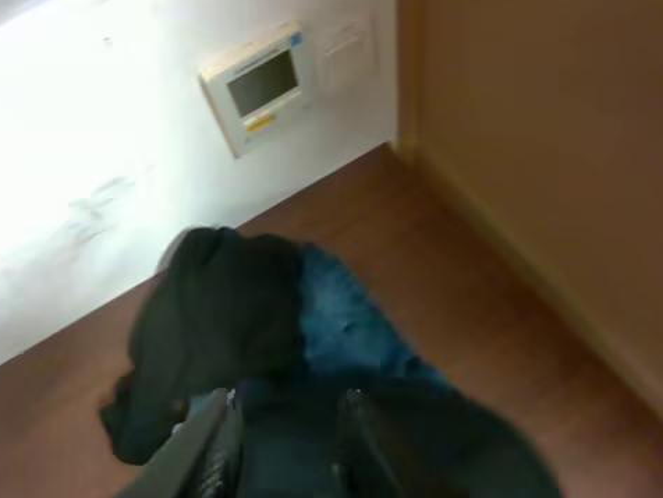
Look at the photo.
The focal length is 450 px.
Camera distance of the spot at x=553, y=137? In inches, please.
17.8
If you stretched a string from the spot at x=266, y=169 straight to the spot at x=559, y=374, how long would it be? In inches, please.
17.0
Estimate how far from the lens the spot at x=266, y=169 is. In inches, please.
24.3
